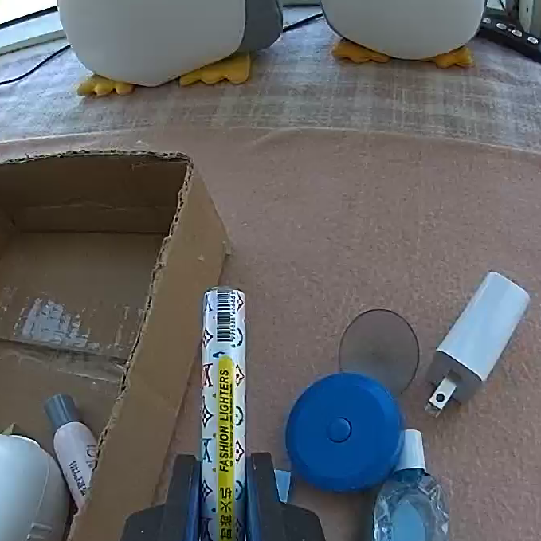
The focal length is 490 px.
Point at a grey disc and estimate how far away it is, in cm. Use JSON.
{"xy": [378, 343], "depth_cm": 20.9}
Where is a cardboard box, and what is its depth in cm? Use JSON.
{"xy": [175, 265], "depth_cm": 19.6}
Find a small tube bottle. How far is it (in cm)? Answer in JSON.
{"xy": [69, 441], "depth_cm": 21.3}
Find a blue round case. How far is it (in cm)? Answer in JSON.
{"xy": [343, 430], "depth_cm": 19.0}
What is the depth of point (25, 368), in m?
0.262
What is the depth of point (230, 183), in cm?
28.5
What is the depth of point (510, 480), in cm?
17.7
